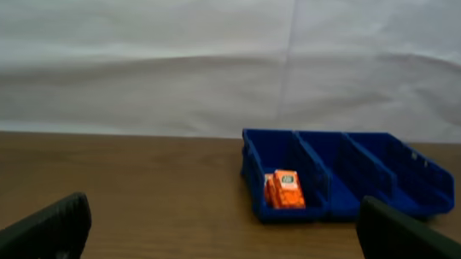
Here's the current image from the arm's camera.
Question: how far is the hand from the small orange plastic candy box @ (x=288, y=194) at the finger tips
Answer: The gap is 33.6 cm.

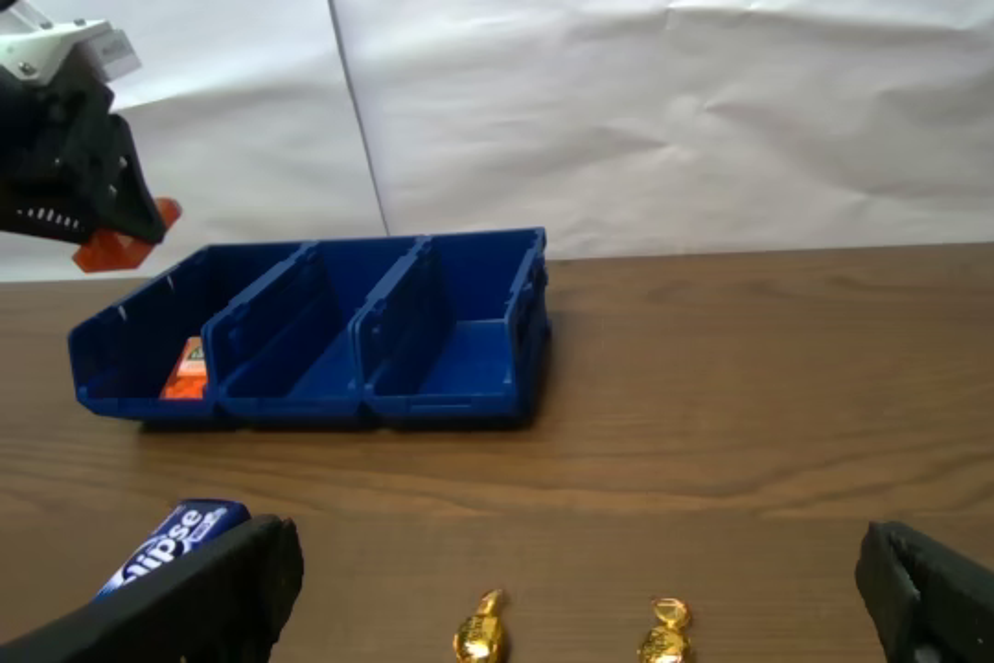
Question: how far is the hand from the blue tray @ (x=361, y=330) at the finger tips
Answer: The gap is 30.6 cm.

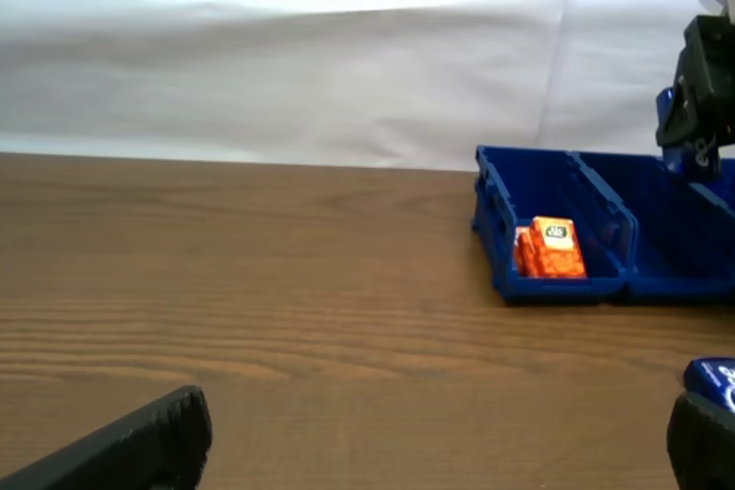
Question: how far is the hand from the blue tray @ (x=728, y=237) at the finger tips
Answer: The gap is 39.2 cm.

